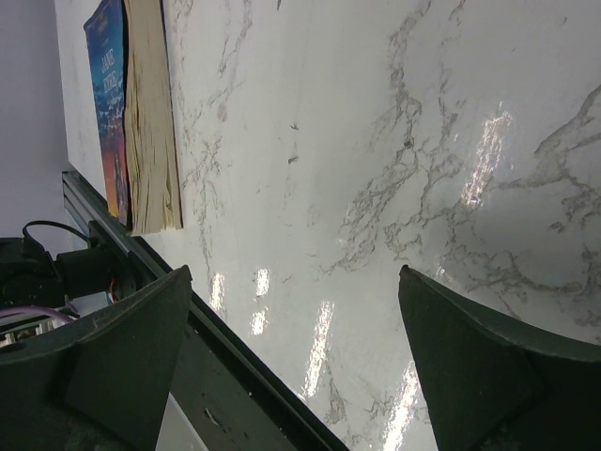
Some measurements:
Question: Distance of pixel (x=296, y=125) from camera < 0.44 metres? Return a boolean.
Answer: True

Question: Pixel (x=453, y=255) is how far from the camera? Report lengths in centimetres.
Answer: 15.4 centimetres from the camera.

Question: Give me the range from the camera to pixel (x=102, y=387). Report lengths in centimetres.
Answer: That's 8.3 centimetres.

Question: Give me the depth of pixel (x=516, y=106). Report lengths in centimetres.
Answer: I'd estimate 12.8 centimetres.

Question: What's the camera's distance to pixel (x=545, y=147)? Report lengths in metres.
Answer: 0.123 metres from the camera.

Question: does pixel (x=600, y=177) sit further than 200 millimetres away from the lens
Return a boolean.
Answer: False

